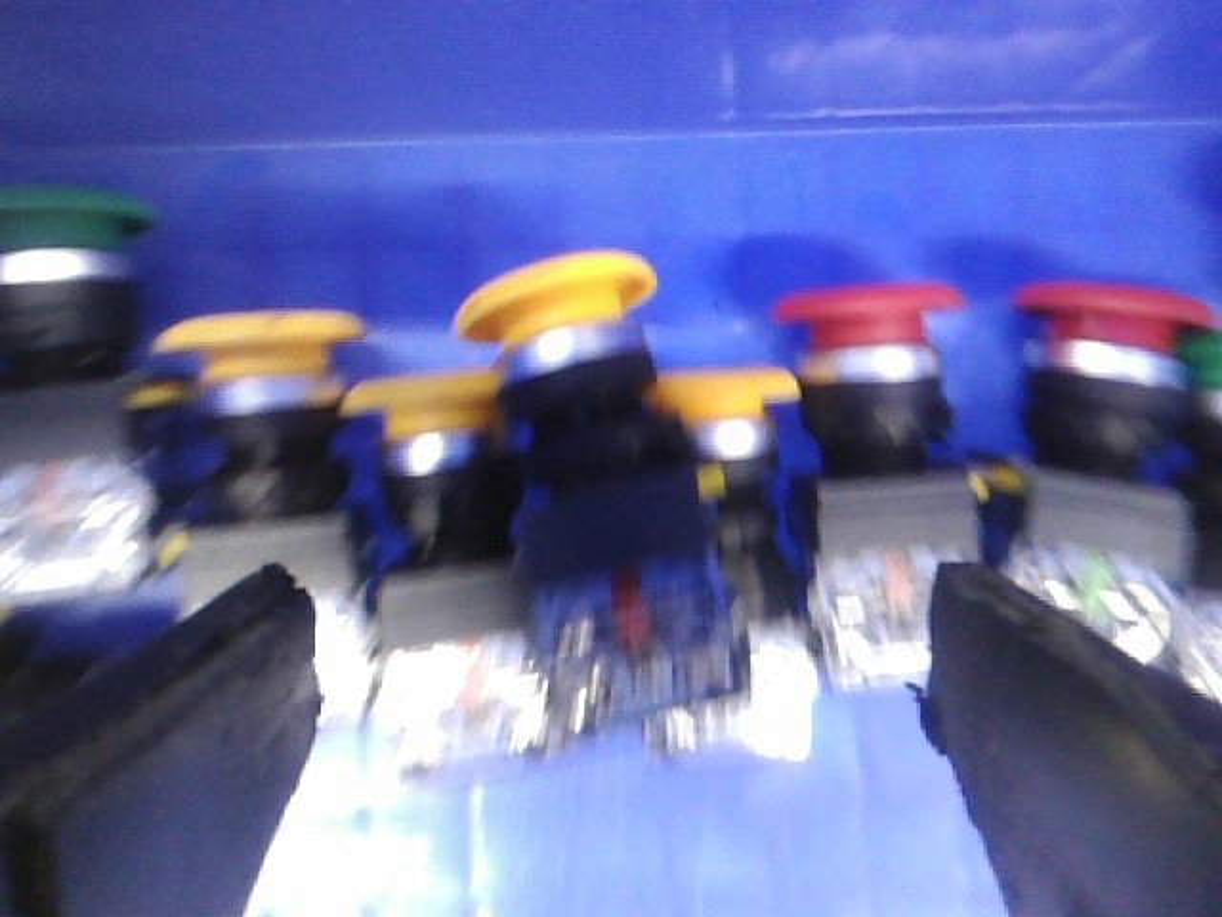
What's the overall length of the yellow button seen at [583, 287] in centimeters? Roughly is fine. Tell me briefly. Answer: 4 centimeters, roughly.
Could you work out the distance between the red button seen at [867, 314] and the yellow button seen at [583, 287] in centimeters? Roughly is fine. Tell me briefly. Answer: Around 6 centimeters.
